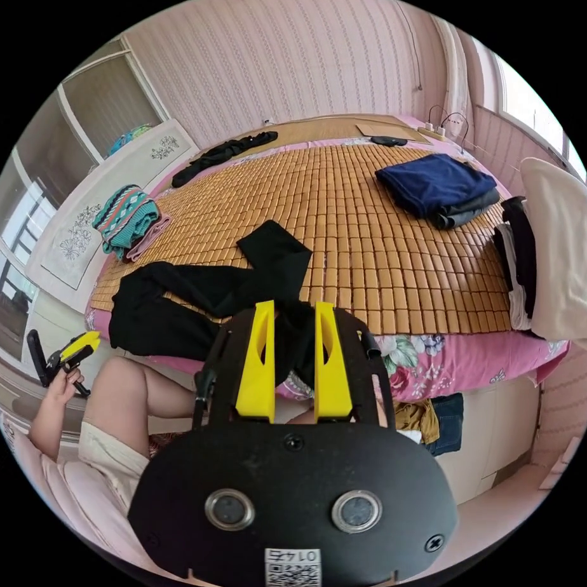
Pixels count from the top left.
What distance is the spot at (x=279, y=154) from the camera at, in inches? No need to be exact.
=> Somewhere near 29 inches.
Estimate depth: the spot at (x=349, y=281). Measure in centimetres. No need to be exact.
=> It's about 32 centimetres away.
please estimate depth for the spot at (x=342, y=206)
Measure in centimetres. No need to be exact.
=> Approximately 42 centimetres.
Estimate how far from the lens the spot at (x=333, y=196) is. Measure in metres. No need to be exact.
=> I'd say 0.45 metres.
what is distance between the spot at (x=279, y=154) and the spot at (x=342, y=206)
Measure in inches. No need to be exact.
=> Roughly 23 inches.
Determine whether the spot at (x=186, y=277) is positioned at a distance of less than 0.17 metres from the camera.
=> no
